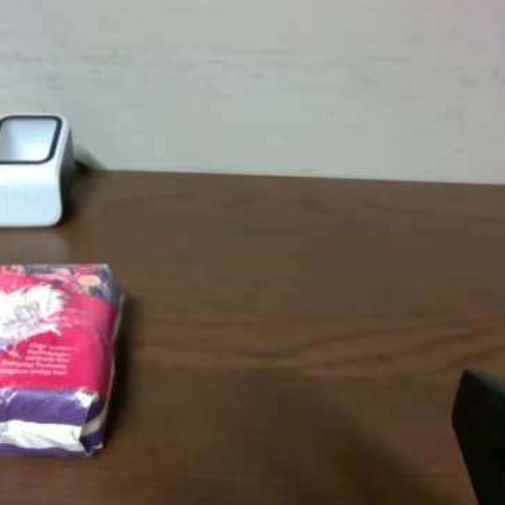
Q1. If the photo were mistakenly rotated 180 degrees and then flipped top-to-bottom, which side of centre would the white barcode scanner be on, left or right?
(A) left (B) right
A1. (B) right

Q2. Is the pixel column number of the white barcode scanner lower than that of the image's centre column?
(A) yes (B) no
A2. (A) yes

